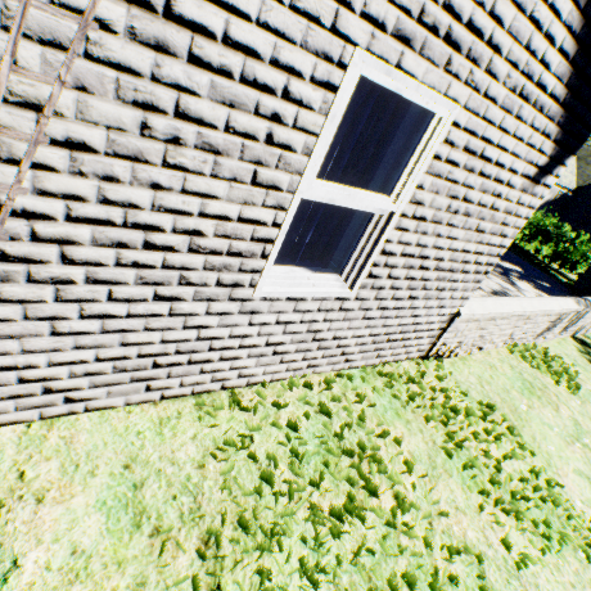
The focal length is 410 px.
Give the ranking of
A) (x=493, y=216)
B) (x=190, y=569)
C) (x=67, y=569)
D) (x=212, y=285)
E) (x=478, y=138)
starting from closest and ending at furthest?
(x=67, y=569), (x=190, y=569), (x=212, y=285), (x=478, y=138), (x=493, y=216)

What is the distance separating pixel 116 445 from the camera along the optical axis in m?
2.62

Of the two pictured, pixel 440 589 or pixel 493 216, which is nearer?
pixel 440 589

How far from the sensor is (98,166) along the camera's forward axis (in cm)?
184

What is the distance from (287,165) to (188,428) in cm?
197

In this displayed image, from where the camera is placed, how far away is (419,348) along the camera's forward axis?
16.5 ft

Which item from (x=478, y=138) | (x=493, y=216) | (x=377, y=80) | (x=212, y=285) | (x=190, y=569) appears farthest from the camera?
(x=493, y=216)

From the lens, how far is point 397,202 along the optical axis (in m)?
3.09

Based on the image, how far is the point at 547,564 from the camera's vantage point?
3.33 metres

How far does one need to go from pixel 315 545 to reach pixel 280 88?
8.46 feet

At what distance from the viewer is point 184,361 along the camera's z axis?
115 inches

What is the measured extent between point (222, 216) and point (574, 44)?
2.89m

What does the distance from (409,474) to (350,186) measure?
7.56 ft

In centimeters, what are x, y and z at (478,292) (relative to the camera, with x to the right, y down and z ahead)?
(383, -5, 865)

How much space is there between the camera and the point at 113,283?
2.24 metres

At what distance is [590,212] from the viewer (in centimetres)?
3933

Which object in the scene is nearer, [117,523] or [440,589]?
[117,523]

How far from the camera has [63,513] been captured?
7.03 ft

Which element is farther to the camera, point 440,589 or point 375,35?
point 440,589

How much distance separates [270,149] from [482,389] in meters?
4.38

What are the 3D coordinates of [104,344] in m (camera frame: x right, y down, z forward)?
(-1.15, 0.30, 2.46)

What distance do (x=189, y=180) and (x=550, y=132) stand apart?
10.6 ft

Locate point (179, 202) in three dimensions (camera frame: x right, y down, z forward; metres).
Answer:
(-0.61, -0.48, 2.16)
